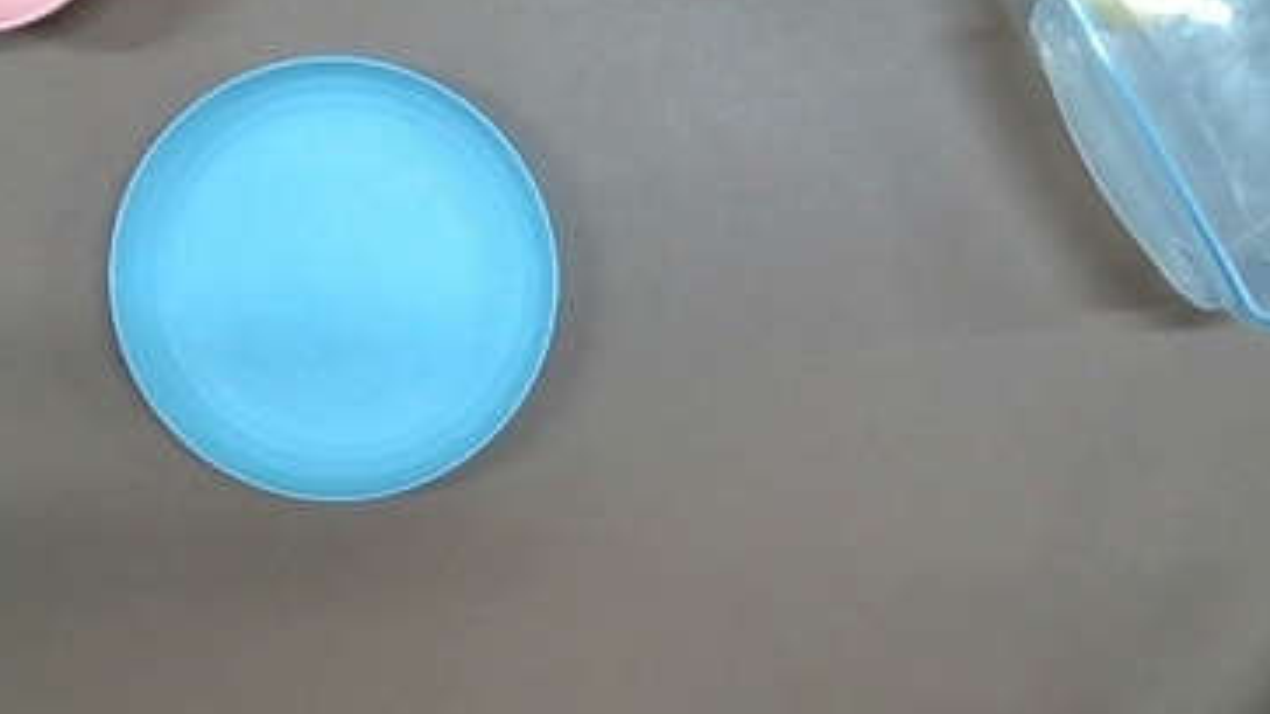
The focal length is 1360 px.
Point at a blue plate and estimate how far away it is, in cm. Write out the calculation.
Pixel: (334, 250)
Opposite edges: (176, 120), (490, 435)
Apparent span = √((490 - 176)² + (435 - 120)²) = 445 px
Actual span ≈ 20.2 cm
Distance from the camera = focal length × actual span / apparent span = 1360 × 20.2 / 445 = 61.7 cm
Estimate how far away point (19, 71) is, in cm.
61.2
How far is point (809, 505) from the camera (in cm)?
65.0
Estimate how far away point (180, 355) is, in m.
0.624
